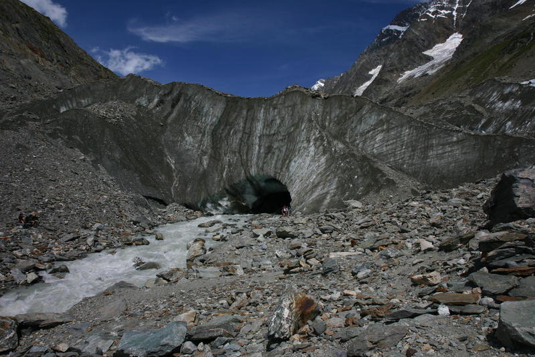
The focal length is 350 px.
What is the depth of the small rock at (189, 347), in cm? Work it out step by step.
Opposite edges: (180, 348), (197, 348)
Physical size: about 33.7 cm
Size in pixels = 197 - 180 = 17 px
Distance from the camera = focal length * physical size / size in pixels = 350 * 33.7 / 17 = 693.8 cm
